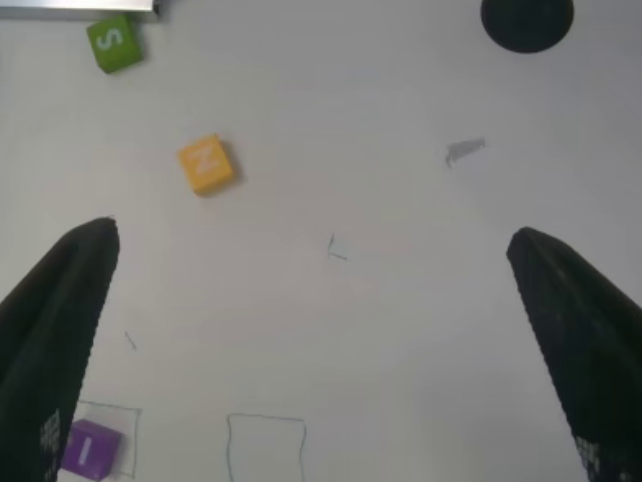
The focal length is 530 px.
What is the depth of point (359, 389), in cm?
33.6
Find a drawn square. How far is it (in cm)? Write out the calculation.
Pixel: (266, 438)
Endpoints: (226, 453), (302, 456)
Apparent span = √((302 - 226)² + (456 - 453)²) = 76 px
Real span ≈ 4.8 cm
Depth = focal length · real span / apparent span = 530 · 4.8 / 76 = 33.5 cm
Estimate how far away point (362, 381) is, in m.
0.336
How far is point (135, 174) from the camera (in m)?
0.366
